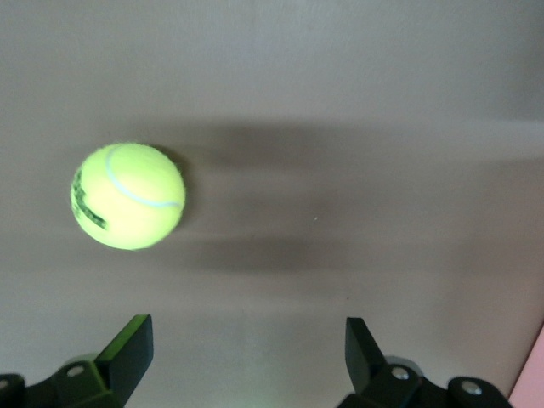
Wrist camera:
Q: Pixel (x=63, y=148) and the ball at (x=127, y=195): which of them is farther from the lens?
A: pixel (x=63, y=148)
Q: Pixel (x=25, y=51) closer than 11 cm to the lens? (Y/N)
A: N
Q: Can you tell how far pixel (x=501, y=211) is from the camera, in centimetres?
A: approx. 25 cm
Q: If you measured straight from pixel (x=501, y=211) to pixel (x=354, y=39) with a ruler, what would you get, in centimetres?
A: approx. 17 cm
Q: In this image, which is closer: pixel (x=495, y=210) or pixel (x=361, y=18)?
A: pixel (x=361, y=18)
